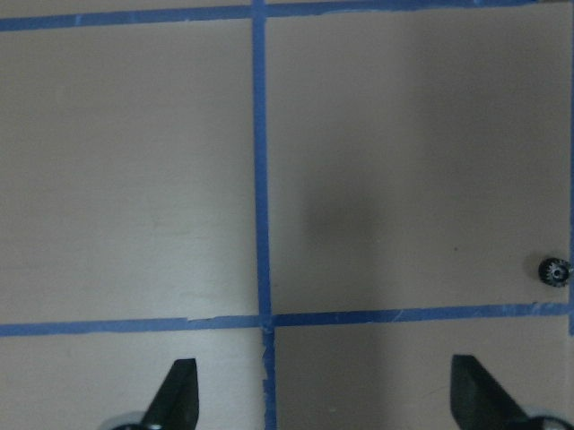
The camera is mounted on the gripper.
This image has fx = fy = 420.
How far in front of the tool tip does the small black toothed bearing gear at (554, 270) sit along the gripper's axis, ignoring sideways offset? roughly 0.152 m
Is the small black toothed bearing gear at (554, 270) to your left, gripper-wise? no
